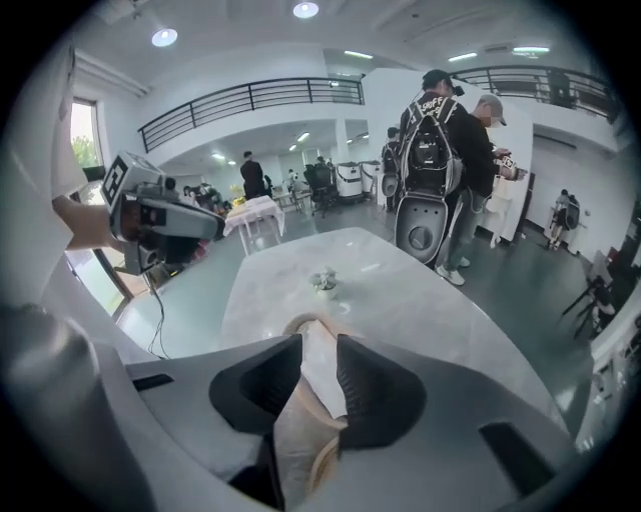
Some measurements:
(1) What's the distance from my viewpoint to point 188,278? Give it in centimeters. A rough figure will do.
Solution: ~218 cm.
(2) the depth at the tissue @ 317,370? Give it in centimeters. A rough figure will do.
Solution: ~22 cm.
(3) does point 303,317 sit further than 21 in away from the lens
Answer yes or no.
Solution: No.
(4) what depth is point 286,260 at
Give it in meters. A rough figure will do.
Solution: ~0.62 m.
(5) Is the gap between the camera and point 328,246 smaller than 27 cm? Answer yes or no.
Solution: No.
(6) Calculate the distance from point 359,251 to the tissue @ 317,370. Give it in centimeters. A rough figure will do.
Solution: ~47 cm.
